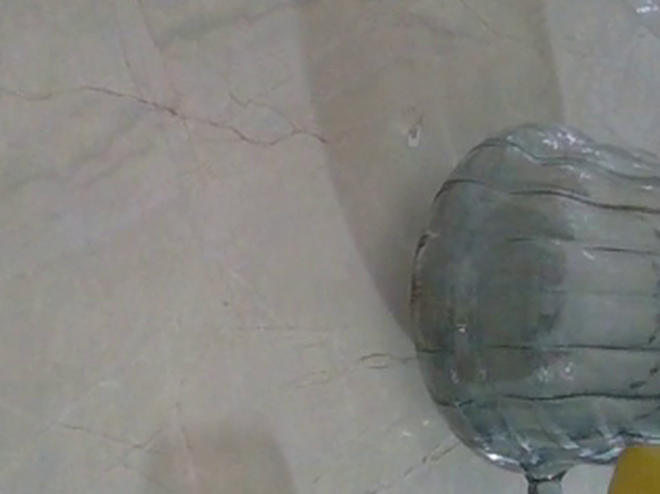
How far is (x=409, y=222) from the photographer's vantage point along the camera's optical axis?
0.872 feet

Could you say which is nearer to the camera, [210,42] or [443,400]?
[210,42]

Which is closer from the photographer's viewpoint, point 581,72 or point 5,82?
point 5,82

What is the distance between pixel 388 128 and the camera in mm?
259

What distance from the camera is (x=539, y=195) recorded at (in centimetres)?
23.9

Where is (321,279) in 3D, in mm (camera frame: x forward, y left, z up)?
(243, 3, -9)

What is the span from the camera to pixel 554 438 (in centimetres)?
23.9

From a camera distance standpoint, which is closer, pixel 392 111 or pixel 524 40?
pixel 392 111

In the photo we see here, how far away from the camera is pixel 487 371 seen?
0.239 meters

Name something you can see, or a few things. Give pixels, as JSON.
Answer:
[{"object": "glass jug", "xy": [640, 308]}]

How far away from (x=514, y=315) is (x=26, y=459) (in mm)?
131

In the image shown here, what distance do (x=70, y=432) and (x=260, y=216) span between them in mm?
76

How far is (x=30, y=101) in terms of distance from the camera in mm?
183

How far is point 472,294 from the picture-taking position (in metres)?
0.238

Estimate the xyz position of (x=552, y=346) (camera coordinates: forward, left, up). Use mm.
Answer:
(226, -56, -25)

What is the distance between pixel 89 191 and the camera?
193 millimetres

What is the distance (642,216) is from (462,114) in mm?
75

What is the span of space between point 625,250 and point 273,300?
0.091 metres
